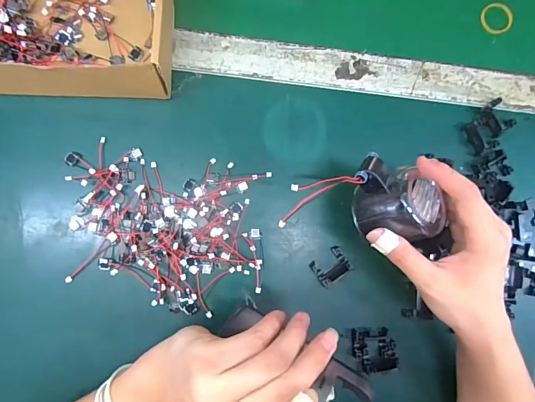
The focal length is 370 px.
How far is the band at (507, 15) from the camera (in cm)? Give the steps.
Edge pixels: (479, 18), (513, 18)
Physical size ≈ 3.8 cm
Apparent size = 513 − 479 = 34 px
Depth = focal length × physical size / apparent size = 370 × 3.8 / 34 = 41.4 cm
